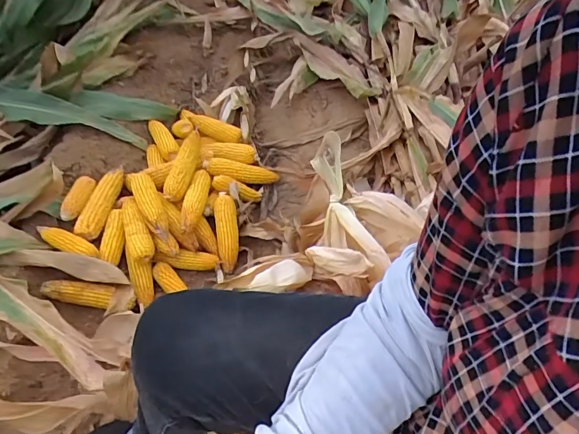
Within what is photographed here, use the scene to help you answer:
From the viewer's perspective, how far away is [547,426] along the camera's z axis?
235 millimetres

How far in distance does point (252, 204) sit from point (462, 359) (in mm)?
943

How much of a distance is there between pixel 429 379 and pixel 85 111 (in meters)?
1.18

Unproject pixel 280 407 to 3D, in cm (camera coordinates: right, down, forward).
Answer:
(-0.9, 18.1, 41.5)

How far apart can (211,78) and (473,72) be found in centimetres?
84.6

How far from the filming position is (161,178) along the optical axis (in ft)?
3.84

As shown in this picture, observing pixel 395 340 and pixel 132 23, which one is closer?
pixel 395 340

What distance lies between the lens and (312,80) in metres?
1.44

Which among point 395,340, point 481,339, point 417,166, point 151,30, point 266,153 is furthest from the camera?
point 151,30

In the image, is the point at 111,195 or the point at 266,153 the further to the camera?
the point at 266,153

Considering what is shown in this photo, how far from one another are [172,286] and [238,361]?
2.099 ft

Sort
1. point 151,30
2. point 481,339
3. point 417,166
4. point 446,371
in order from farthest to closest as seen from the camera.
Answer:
1. point 151,30
2. point 417,166
3. point 446,371
4. point 481,339

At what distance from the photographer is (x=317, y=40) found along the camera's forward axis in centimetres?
145.1

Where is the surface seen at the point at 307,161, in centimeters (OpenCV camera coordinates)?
(5.7, -17.2, 133.5)

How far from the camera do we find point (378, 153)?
1.15 m

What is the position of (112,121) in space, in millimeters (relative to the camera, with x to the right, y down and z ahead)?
(-499, -272, 1262)

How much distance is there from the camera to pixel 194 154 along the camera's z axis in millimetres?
1185

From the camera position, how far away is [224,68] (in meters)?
1.48

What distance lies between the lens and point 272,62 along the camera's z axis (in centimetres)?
152.4

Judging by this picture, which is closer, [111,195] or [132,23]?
[111,195]

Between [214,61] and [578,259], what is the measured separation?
1486 mm

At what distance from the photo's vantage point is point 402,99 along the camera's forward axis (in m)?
1.13

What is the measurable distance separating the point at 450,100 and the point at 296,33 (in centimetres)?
59.5
